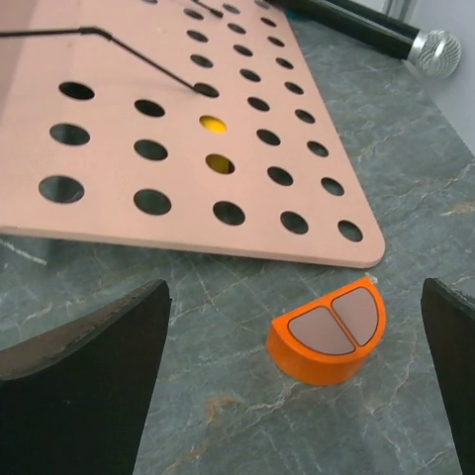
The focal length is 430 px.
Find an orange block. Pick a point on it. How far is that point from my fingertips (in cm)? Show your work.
Where the fingertips would meet: pixel (297, 288), depth ≈ 14.9 cm
Orange block: pixel (325, 336), depth ≈ 21.5 cm
Ahead = object depth - fingertip depth = 21.5 - 14.9 = 6.6 cm
Right of the fingertips ≈ 1.3 cm
Down from the fingertips ≈ 3.2 cm
Total distance = sqrt(ahead^2 + right^2 + down^2) = sqrt(6.6^2 + 1.3^2 + 3.2^2) = 7.4 cm
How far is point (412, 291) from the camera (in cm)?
28.2
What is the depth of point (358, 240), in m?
0.291
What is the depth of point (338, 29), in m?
0.483
